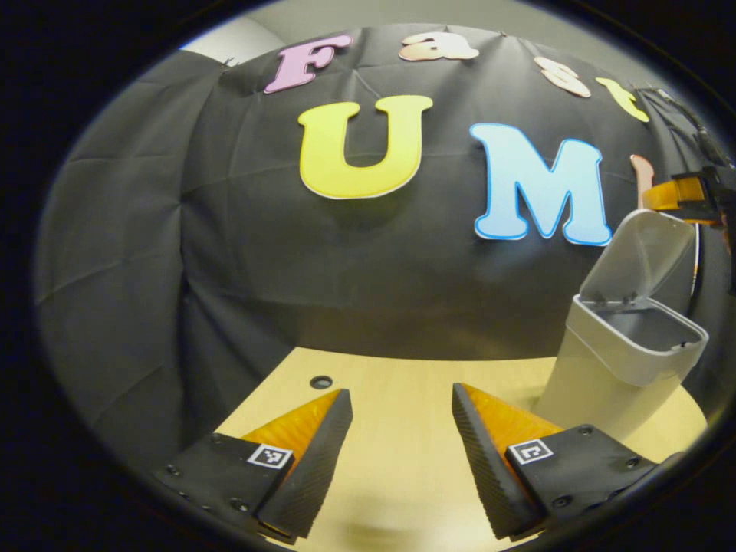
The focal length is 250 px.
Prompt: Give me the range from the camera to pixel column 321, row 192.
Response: 53.4 cm

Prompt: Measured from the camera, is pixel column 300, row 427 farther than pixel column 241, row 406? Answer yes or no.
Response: no

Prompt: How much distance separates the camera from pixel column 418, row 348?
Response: 56.8 cm

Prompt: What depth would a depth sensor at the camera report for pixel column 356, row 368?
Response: 55.6 cm

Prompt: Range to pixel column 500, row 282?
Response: 48.4 cm

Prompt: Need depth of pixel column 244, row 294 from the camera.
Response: 64.8 cm

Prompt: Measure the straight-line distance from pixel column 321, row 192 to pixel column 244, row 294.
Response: 39.4 cm

